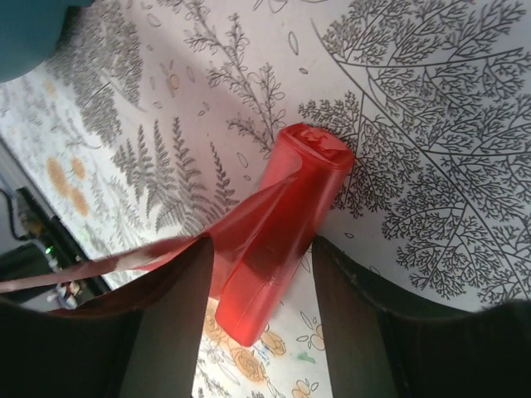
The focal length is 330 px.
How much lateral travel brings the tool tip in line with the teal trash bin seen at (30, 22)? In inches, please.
5.1 inches to the left

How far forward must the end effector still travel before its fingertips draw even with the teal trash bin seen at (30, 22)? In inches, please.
4.3 inches

